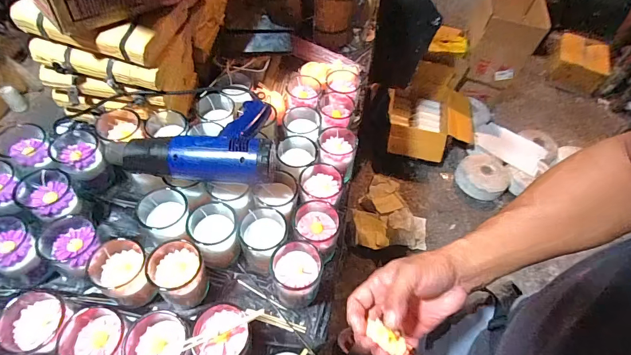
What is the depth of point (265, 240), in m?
0.520
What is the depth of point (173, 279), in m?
0.473
